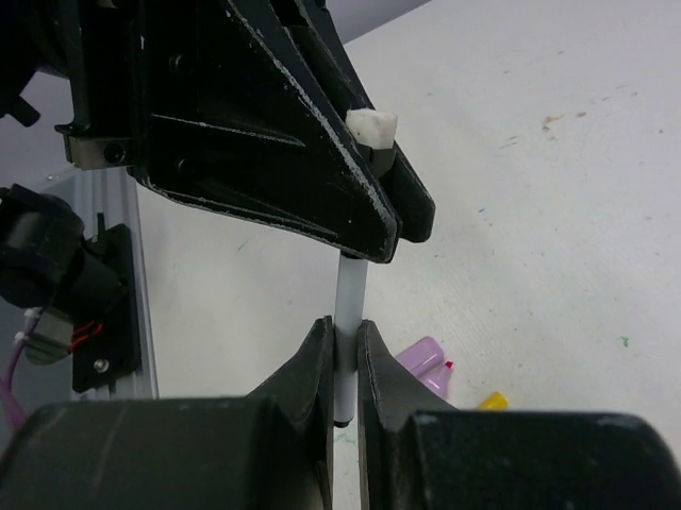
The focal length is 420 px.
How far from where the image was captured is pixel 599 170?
38.1cm

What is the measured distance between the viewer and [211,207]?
0.125 meters

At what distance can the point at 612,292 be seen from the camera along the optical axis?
0.325 meters

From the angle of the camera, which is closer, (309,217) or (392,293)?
(309,217)

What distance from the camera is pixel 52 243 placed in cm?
35.3

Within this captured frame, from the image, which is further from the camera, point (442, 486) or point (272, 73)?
point (272, 73)

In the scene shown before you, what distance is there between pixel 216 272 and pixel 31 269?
159 mm

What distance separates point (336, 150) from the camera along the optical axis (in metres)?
0.100

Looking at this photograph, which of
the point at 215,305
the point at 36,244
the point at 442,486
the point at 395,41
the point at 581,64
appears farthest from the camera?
the point at 395,41

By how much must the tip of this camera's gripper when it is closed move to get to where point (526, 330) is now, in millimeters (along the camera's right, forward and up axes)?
(141, 178, -37)

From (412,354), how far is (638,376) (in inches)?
6.26

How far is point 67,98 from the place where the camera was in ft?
1.835

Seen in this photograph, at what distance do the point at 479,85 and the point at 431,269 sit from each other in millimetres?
244

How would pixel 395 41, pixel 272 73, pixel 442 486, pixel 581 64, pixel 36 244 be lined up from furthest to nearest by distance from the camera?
1. pixel 395 41
2. pixel 581 64
3. pixel 36 244
4. pixel 272 73
5. pixel 442 486

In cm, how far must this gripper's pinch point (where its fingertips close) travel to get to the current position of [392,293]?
22.9

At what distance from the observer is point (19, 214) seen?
1.110 feet

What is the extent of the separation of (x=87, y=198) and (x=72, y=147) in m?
0.527

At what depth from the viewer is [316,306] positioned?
0.389m

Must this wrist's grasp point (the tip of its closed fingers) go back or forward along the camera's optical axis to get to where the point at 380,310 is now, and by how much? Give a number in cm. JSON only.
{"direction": "forward", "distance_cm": 22.0}

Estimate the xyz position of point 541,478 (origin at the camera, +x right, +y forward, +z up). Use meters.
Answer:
(0.014, 0.030, -0.016)

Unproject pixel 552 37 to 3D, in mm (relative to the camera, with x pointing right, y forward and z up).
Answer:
(239, 486, 264)

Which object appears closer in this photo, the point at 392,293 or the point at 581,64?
the point at 392,293

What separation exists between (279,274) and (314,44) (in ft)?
1.029

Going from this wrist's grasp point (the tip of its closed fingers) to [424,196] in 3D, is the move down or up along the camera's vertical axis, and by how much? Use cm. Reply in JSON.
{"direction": "up", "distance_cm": 3.6}

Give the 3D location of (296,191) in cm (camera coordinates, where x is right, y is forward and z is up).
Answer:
(-1.4, 11.0, 1.8)

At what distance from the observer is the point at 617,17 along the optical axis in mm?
474

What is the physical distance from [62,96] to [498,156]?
0.565 m
